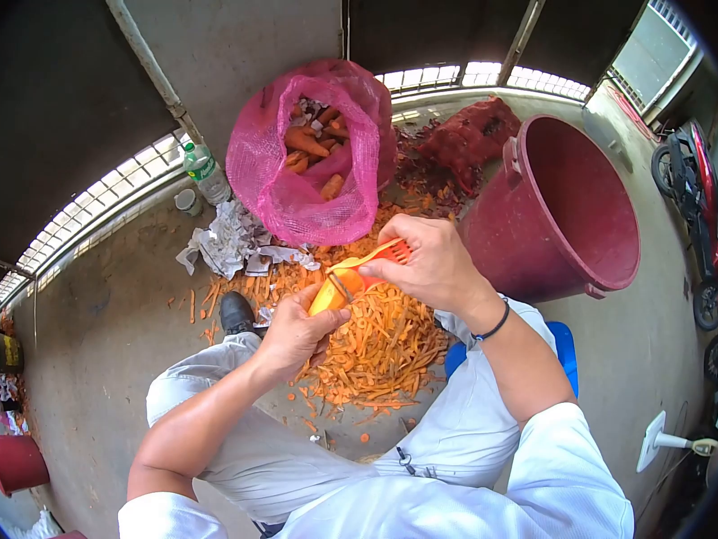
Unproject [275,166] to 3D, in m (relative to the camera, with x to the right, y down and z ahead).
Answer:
(-0.163, -0.205, 0.505)

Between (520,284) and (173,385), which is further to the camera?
(520,284)

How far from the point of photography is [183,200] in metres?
0.84

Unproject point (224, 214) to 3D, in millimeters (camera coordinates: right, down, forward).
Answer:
(-423, -175, 787)

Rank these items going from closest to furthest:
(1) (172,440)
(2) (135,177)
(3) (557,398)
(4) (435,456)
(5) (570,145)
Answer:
(1) (172,440) → (3) (557,398) → (4) (435,456) → (5) (570,145) → (2) (135,177)

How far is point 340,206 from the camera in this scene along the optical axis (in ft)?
2.04

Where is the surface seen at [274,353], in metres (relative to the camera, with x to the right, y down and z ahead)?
(-0.091, 0.092, 0.281)

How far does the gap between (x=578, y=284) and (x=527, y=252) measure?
5.87 inches

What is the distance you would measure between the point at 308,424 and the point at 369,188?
0.70 m

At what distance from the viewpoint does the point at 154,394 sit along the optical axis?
0.29m

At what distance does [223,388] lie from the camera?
0.26 m

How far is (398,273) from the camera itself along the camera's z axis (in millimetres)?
283

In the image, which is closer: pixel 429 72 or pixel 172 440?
pixel 172 440

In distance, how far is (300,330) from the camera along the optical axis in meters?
0.29

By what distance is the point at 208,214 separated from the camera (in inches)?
36.23

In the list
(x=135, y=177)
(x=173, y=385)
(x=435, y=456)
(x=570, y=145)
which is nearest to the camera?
(x=173, y=385)

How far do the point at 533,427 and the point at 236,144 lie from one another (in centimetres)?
70.3

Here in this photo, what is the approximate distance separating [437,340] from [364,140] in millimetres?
625

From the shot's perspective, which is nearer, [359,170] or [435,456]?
[435,456]

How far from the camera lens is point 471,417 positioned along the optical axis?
36.2 centimetres

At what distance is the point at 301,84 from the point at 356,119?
14.4 centimetres

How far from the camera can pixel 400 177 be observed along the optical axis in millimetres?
1006

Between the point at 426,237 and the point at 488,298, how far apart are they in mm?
98
